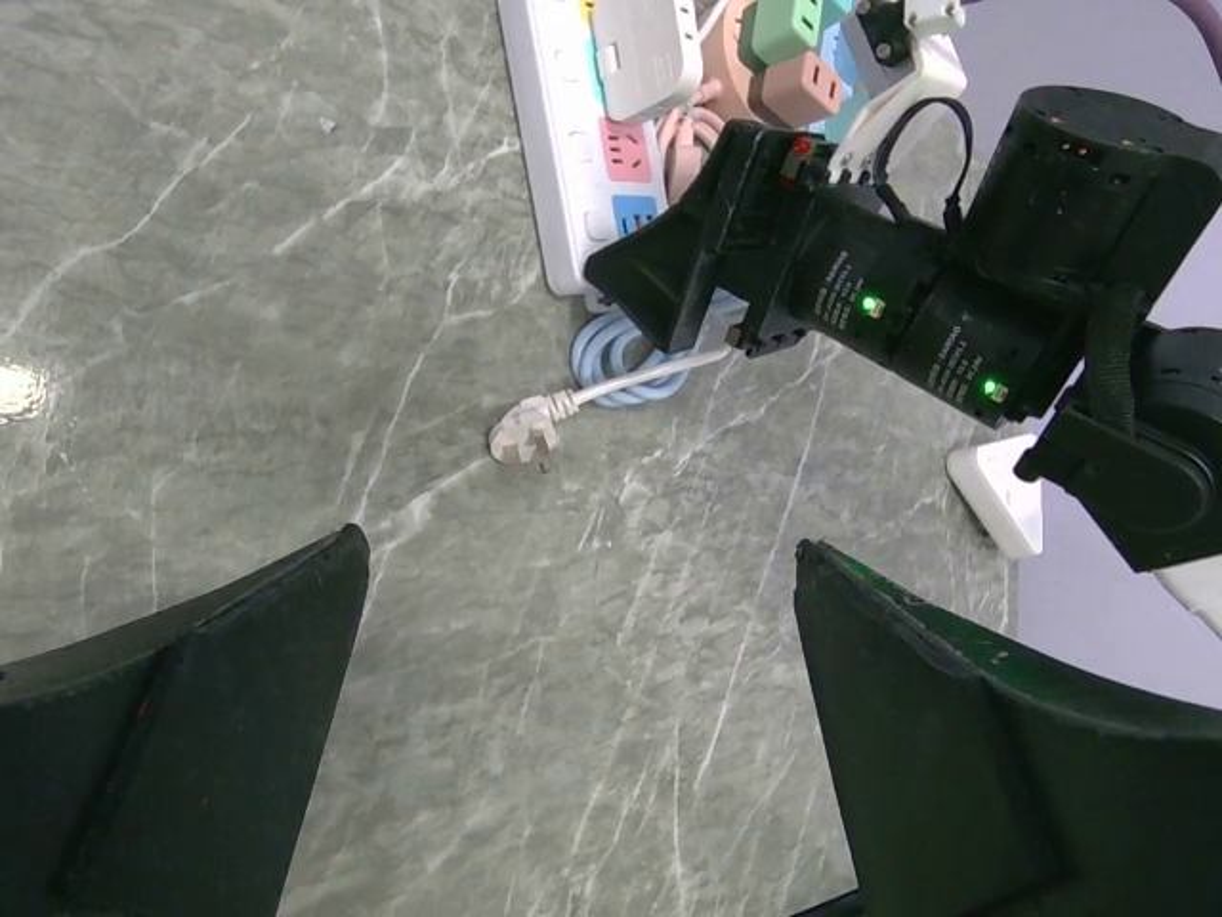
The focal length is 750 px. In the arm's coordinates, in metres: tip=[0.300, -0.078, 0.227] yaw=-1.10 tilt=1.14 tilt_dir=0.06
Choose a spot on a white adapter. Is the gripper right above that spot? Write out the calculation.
White adapter: at (646, 39)
Spot straight below the gripper: (259, 543)
Offset right in the picture ≈ 0.147 m
Offset up in the picture ≈ 0.253 m
Picture right, in the arm's axes = (cos(yaw), sin(yaw)) = (cos(-1.10), sin(-1.10)) = (0.454, -0.891)
Picture up, in the arm's axes = (-sin(yaw), cos(yaw)) = (0.891, 0.454)
Move = offset right × picture right + offset up × picture up = 0.147 × (0.454, -0.891) + 0.253 × (0.891, 0.454) = (0.292, -0.016) m
Goal = tip + move = (0.300, -0.078) + (0.292, -0.016) = (0.592, -0.094) m
Distance to move = √(0.292² + (-0.016)²) = 0.292 m
Lined up (within 0.02 m)? 0.292 ≥ 0.02, so no
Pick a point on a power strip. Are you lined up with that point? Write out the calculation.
Power strip: at (592, 167)
Spot straight below the gripper: (259, 543)
Offset right in the picture ≈ 0.145 m
Offset up in the picture ≈ 0.199 m
Picture right, in the arm's axes = (cos(yaw), sin(yaw)) = (cos(-1.10), sin(-1.10)) = (0.454, -0.891)
Picture up, in the arm's axes = (-sin(yaw), cos(yaw)) = (0.891, 0.454)
Move = offset right × picture right + offset up × picture up = 0.145 × (0.454, -0.891) + 0.199 × (0.891, 0.454) = (0.243, -0.039) m
Goal = tip + move = (0.300, -0.078) + (0.243, -0.039) = (0.543, -0.117) m
Distance to move = √(0.243² + (-0.039)²) = 0.246 m
Lined up (within 0.02 m)? 0.246 ≥ 0.02, so no
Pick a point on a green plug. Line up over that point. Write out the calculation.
Green plug: at (787, 29)
Spot straight below the gripper: (259, 543)
Offset right in the picture ≈ 0.261 m
Offset up in the picture ≈ 0.312 m
Picture right, in the arm's axes = (cos(yaw), sin(yaw)) = (cos(-1.10), sin(-1.10)) = (0.454, -0.891)
Picture up, in the arm's axes = (-sin(yaw), cos(yaw)) = (0.891, 0.454)
Move = offset right × picture right + offset up × picture up = 0.261 × (0.454, -0.891) + 0.312 × (0.891, 0.454) = (0.396, -0.091) m
Goal = tip + move = (0.300, -0.078) + (0.396, -0.091) = (0.696, -0.169) m
Distance to move = √(0.396² + (-0.091)²) = 0.406 m
Lined up already (within 0.02 m)? 0.406 ≥ 0.02, so no
